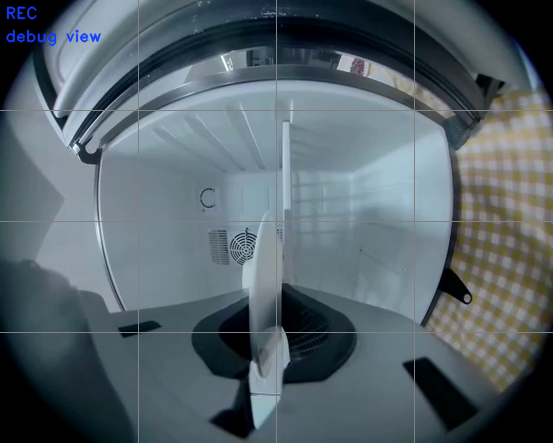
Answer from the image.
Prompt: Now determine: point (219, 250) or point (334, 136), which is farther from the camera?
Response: Point (219, 250).

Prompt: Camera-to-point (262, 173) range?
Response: 26.8 cm.

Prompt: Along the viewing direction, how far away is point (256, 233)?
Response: 28.2 cm.

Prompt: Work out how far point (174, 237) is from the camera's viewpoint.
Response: 22.2 cm.

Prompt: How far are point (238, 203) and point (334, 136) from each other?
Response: 22.3 cm.

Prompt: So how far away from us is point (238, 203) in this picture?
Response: 27.9 cm.

